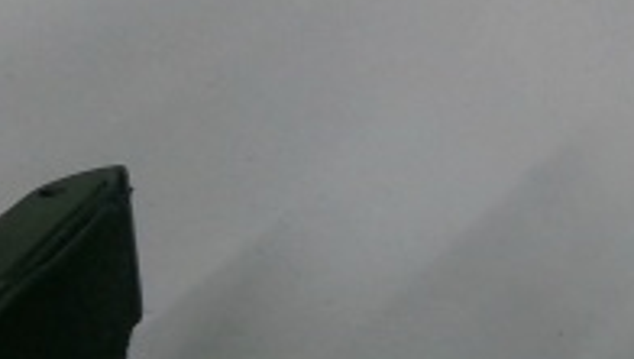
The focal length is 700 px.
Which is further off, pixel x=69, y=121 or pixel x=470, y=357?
pixel x=69, y=121
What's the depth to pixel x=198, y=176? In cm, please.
About 13.4 cm from the camera.
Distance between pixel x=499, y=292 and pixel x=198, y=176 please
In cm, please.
Best guess: 5.9 cm.
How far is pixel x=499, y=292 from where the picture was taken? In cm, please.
I'd estimate 12.3 cm.
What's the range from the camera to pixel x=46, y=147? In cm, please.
It's roughly 13.7 cm from the lens.
